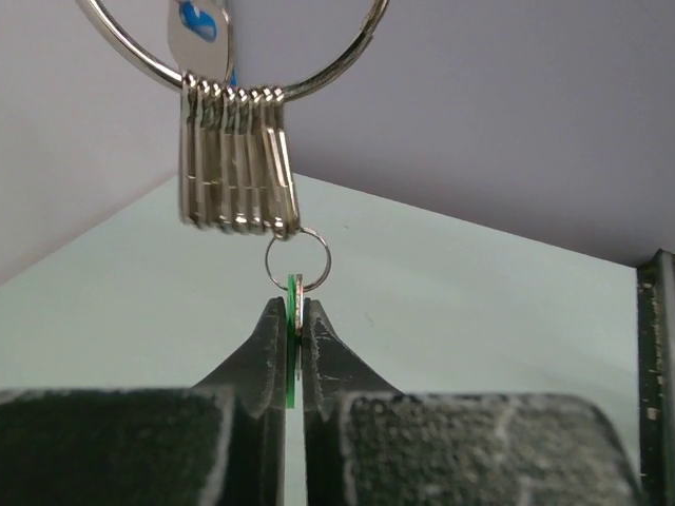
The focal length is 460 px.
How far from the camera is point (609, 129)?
610 millimetres

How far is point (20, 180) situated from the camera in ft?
1.737

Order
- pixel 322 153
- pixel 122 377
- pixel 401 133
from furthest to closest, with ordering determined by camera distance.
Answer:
pixel 322 153 → pixel 401 133 → pixel 122 377

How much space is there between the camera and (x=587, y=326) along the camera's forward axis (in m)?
0.544

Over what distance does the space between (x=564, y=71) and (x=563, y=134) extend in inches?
3.26

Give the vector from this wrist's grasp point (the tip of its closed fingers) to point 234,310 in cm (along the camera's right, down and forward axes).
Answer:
(-10.9, 4.9, 38.0)

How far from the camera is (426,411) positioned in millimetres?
34

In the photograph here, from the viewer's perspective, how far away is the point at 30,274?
0.554 m

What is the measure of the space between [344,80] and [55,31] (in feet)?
1.351

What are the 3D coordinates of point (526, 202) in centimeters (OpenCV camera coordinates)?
(28.4, -7.6, 70.8)

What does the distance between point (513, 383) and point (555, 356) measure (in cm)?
6.7

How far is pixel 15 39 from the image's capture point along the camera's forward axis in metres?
0.478

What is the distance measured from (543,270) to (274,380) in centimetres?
60.7

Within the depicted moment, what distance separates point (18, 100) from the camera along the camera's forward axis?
49.9 cm

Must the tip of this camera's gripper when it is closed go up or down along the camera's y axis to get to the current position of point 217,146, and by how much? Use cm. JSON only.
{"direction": "up", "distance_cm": 4.6}

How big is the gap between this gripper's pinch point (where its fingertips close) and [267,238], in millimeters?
503

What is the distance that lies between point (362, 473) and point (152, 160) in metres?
0.768

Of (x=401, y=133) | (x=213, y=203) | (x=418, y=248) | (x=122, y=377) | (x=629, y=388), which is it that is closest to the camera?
(x=213, y=203)

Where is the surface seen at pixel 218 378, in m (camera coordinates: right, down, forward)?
(-0.022, 0.023, 0.083)

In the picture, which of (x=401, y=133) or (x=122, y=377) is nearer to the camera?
(x=122, y=377)

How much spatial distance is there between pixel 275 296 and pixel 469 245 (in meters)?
0.289

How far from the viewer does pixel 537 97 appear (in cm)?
62.5

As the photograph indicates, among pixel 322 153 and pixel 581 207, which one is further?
pixel 322 153

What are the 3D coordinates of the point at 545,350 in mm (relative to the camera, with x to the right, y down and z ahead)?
(226, 106, 511)

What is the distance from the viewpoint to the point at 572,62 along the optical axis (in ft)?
1.927

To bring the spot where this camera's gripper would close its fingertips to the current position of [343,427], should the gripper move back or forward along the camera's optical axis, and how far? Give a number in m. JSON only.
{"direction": "back", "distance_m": 0.110}

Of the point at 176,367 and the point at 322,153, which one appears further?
the point at 322,153
